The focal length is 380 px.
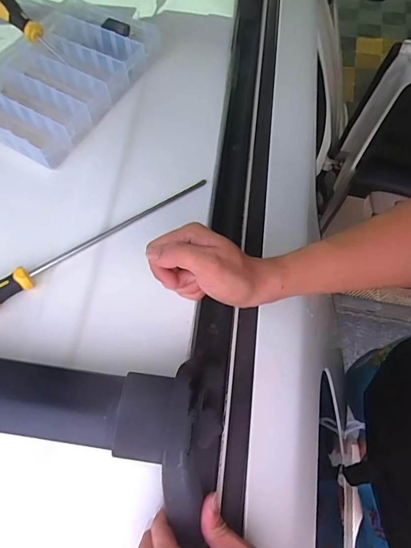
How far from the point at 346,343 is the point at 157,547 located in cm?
190.7

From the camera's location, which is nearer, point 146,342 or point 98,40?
point 146,342

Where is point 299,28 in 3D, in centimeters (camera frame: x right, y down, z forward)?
(21.6, -56.3, 88.1)

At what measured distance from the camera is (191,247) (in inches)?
13.32

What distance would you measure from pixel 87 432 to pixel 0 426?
0.258 ft

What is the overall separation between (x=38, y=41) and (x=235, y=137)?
1.037 ft

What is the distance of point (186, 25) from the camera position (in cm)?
63.2

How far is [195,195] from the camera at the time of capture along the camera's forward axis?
0.500 meters

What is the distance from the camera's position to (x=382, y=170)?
1.175 meters

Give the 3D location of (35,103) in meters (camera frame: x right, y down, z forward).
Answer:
(-0.257, -0.257, 0.569)

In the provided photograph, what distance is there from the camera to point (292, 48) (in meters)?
0.892

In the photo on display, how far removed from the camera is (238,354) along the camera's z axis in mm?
424

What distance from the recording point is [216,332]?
0.419m

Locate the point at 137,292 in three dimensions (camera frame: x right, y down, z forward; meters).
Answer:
(-0.085, 0.024, 0.470)

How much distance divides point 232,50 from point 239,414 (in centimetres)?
55.2

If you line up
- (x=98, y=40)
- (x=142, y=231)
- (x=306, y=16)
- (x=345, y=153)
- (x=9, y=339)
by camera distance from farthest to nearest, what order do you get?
(x=345, y=153) > (x=306, y=16) > (x=98, y=40) > (x=142, y=231) > (x=9, y=339)

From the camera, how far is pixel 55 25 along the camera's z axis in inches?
24.08

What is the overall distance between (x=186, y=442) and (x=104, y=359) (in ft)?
0.547

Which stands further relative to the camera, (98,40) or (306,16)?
(306,16)

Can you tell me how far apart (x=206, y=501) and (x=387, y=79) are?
92.2cm

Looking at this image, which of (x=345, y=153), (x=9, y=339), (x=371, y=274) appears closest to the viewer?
(x=371, y=274)

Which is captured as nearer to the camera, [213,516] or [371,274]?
[213,516]

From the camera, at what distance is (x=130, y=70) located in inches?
21.91
